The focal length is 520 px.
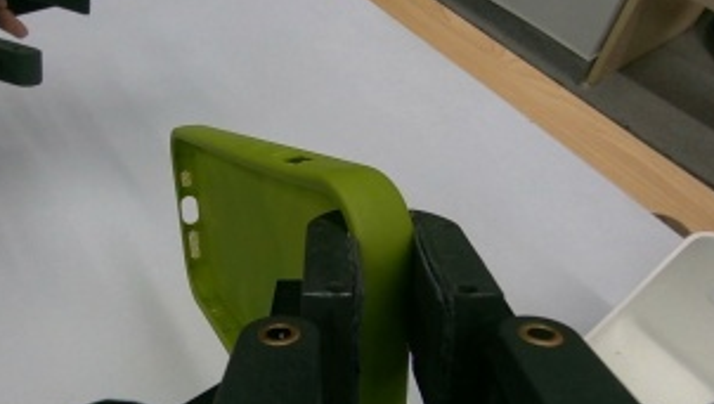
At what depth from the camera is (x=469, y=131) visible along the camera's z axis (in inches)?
18.47

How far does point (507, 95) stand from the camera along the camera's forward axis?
537 millimetres

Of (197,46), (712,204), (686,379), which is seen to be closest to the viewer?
(686,379)

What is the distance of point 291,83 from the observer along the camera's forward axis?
491 mm

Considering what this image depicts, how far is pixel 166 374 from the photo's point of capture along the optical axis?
0.992ft

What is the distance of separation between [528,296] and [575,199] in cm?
11.0

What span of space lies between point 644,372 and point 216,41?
468 mm

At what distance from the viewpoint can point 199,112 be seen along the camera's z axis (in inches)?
17.87

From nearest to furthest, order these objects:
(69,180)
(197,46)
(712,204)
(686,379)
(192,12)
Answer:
(686,379), (69,180), (712,204), (197,46), (192,12)

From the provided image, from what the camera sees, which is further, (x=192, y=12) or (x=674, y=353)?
(x=192, y=12)

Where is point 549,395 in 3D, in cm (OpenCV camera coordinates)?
(1.9, 2.0, 5.2)

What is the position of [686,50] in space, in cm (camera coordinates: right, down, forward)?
(109.2, -50.1, 176.4)

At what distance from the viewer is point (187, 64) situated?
1.628ft

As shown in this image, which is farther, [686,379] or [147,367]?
[686,379]

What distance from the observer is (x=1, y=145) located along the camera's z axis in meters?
0.407

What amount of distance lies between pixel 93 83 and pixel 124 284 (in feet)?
0.739

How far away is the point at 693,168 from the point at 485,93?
118.3 centimetres

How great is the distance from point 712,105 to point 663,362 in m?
1.572

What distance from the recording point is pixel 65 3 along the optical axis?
1.160ft

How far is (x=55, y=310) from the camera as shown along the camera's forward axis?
1.055ft

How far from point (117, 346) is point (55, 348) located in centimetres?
3.7

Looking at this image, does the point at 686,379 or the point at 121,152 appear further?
the point at 121,152

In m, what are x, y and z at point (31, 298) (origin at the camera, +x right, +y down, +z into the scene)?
(-0.214, 0.064, 0.325)
